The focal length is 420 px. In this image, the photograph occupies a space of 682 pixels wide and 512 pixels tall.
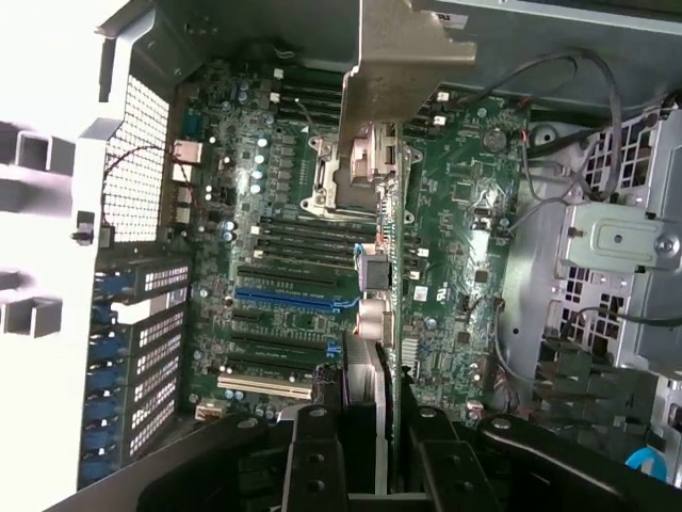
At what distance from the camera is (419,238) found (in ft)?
1.212

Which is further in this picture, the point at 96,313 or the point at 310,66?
the point at 310,66

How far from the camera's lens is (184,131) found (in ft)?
1.197

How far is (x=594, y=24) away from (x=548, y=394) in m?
0.255

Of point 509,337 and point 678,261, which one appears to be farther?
point 509,337

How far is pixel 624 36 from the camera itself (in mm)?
254

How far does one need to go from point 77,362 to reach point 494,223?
33.9 cm

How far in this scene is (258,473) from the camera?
97 millimetres

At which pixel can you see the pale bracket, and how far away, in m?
[410, 54], 0.086 m

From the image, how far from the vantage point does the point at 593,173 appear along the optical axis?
1.231 ft

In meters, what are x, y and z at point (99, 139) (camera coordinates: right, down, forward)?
(-0.133, -0.068, 0.231)

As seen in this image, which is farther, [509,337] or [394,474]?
[509,337]

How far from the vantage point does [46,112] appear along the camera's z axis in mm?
394

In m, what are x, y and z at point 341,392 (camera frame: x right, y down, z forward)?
(0.001, 0.040, 0.128)

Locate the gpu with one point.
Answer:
[375, 280]

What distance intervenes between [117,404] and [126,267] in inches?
3.72

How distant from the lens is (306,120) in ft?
1.230

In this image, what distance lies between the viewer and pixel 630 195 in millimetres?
324

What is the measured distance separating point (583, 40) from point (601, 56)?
0.101ft
